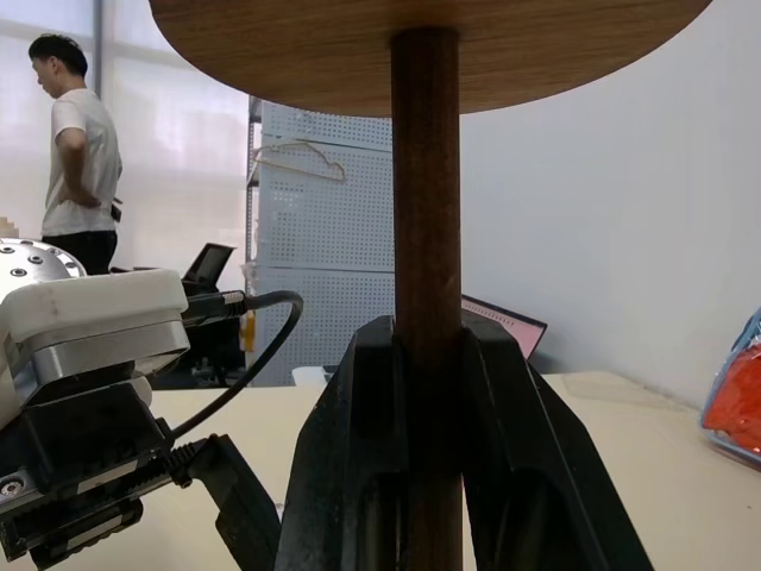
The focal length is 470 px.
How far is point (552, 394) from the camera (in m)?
0.069
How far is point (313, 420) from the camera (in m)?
0.069
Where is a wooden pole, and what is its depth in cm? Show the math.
Pixel: (423, 54)
Endpoints: (396, 300), (459, 299)
Size in the image = √((459 - 396)² + (300 - 299)²) = 63 px
Physical size ≈ 1.1 cm
Distance from the camera = focal length × physical size / size in the image = 470 × 1.1 / 63 = 8.2 cm
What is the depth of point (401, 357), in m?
0.079
